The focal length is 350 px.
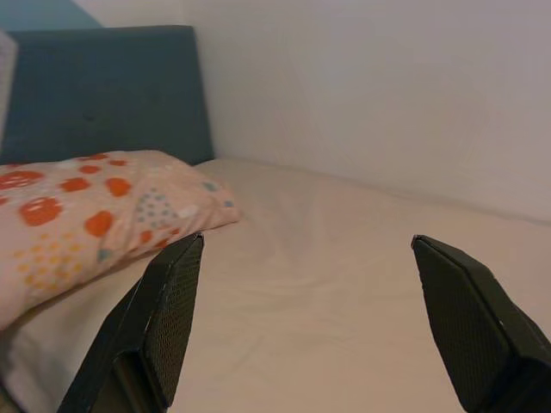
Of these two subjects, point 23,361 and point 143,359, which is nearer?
point 143,359

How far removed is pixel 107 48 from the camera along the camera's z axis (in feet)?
2.997

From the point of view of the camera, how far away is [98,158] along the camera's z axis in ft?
2.824

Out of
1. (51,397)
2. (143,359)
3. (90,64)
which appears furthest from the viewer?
(90,64)

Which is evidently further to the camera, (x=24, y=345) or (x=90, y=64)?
(x=90, y=64)

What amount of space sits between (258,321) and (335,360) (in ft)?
0.454

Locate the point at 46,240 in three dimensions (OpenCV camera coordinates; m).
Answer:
(-0.404, 0.067, 0.619)

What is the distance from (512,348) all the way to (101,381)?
0.076 m

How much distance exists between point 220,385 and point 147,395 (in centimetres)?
44.7

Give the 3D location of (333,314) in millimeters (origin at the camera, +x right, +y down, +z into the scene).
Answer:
(96, 184, 573)

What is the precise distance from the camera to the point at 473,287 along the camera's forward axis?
0.263ft

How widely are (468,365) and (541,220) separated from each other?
922mm

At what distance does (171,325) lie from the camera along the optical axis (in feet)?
0.262

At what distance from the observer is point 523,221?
0.806 m

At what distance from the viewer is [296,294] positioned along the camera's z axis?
622mm

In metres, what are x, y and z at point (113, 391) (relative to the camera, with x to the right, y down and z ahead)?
(-0.029, 0.034, 0.062)

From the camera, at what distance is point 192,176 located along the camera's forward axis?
880mm

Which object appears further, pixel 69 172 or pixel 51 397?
pixel 69 172

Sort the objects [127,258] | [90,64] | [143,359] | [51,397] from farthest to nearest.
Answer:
1. [90,64]
2. [127,258]
3. [51,397]
4. [143,359]

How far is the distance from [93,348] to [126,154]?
3.044 feet

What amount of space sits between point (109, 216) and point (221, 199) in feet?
0.884

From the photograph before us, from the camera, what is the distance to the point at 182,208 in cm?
80.3

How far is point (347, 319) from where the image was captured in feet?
1.843
